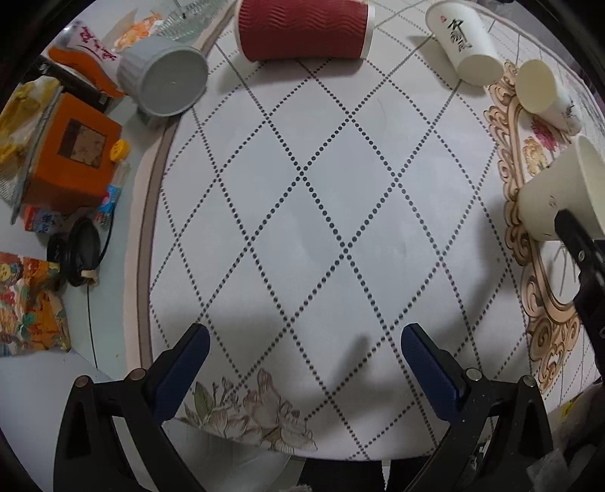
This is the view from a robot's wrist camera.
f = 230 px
The patterned tablecloth at <303, 227> is how far from the camera? Roughly is fine. Answer in a sentence. The patterned tablecloth at <303, 227> sits about 16 centimeters away.
Please report the distance between the lens and point <276, 317>. Roughly is fine. Answer in a sentence. Point <276, 317> sits about 16 centimeters away.
I want to know how far point <231, 433> is from the patterned tablecloth at <303, 227>. Roughly is fine. Tell me briefly. Roughly 19 centimeters in a straight line.
Would point <141, 186> be farther from the viewpoint than point <411, 190>? True or false? true
Which is closer: point <202, 233>, point <382, 342>? Answer in a sentence. Point <382, 342> is in front.
How far does the camera sit from point <231, 433>? Roughly is fine. Tell me briefly. 16 centimeters or so.
Please give distance of point <411, 190> from point <382, 342>. Roughly is fine. Tell me briefly. About 11 centimeters, straight-line.
